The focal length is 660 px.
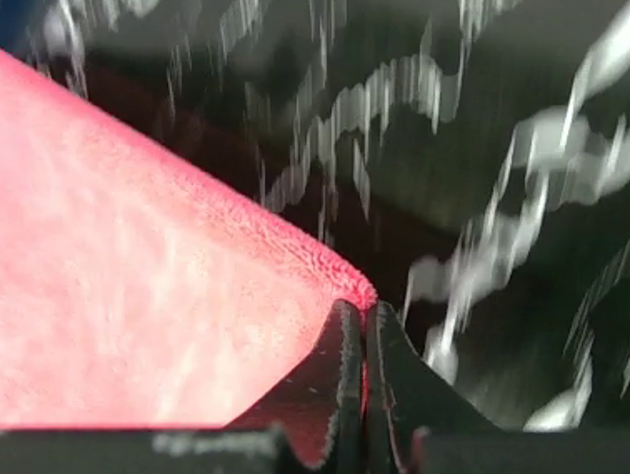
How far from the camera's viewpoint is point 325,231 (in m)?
0.22

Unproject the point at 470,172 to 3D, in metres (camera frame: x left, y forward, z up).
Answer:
(-0.047, 0.193, 0.019)

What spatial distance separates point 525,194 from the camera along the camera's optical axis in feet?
0.60

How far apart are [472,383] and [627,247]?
2.30 inches

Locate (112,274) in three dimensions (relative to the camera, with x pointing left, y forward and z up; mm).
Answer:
(77, 256, -14)

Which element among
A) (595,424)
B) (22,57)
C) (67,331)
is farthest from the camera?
(22,57)

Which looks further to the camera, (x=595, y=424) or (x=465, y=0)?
(x=465, y=0)

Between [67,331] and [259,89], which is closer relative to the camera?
[259,89]

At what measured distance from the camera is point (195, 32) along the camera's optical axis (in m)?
0.26

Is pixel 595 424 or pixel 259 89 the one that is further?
pixel 259 89

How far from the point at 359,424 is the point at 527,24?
146mm

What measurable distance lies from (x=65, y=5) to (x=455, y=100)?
0.20 meters

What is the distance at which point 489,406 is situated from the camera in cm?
18.6

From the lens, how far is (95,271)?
0.855 ft

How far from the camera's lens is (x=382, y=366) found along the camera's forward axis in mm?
103

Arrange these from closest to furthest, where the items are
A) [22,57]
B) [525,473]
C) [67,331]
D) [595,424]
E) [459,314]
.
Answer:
[525,473] → [595,424] → [459,314] → [67,331] → [22,57]

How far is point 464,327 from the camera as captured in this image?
0.627ft

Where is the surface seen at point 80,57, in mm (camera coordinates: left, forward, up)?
(102, 293, 78)

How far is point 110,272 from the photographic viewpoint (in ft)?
0.84

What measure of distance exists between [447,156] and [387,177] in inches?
0.83

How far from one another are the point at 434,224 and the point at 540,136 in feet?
0.14

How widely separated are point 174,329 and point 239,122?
0.08 m

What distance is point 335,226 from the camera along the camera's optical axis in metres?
0.22
